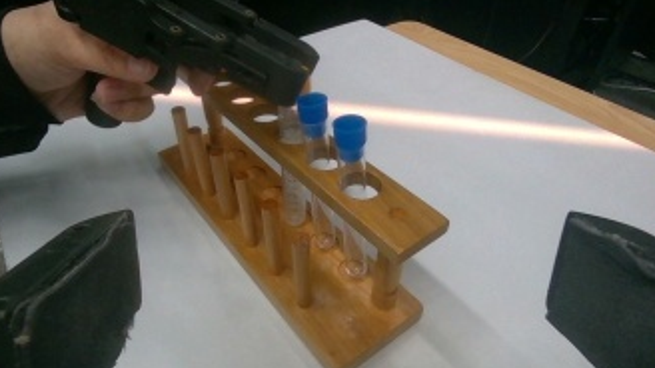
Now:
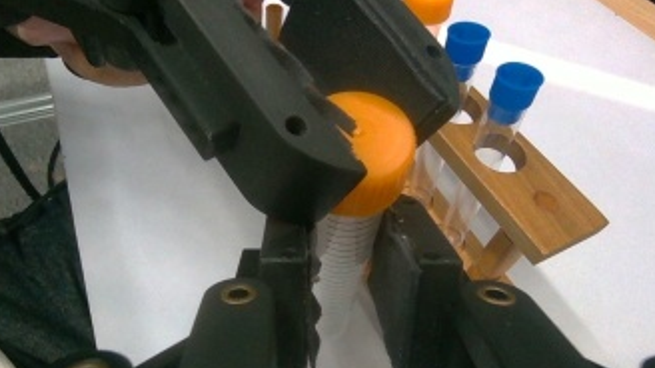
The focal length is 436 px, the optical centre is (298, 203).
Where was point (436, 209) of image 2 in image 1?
[340, 247]
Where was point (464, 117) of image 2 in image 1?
[332, 164]
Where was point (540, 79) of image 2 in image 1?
[363, 121]
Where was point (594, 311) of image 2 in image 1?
[491, 307]
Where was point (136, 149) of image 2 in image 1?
hidden
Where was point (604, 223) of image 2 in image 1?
[445, 222]
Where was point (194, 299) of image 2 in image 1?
[136, 367]
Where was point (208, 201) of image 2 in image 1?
[144, 279]
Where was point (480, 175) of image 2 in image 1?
[346, 204]
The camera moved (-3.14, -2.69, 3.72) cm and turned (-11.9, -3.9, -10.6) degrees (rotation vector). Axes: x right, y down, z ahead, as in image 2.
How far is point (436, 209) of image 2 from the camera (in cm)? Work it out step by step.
Match in image 1: (340, 247)
Lens distortion: small
Corrected for the turn = (340, 247) rotated by (11.9, 3.9, 10.6) degrees = (370, 166)
Parallax in x = 370 - 436 = -66 px
Pixels from centre = 370 - 298 = 72 px
Depth = (focal length · move right - pixels from centre · move ahead) / parallax = (436 · (-3.14) - 72 · 3.72) / (-66) = (-1369.04 - 267.84) / (-66) = -1636.88 / (-66) = 24.8 cm
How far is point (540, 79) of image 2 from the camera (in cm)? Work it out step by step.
Match in image 1: (363, 121)
Lens distortion: small
Corrected for the turn = (363, 121) rotated by (11.9, 3.9, 10.6) degrees = (423, 38)
Parallax in x = 423 - 540 = -117 px
Pixels from centre = 423 - 298 = 125 px
Depth = (focal length · move right - pixels from centre · move ahead) / parallax = (436 · (-3.14) - 125 · 3.72) / (-117) = (-1369.04 - 465) / (-117) = -1834.04 / (-117) = 15.7 cm
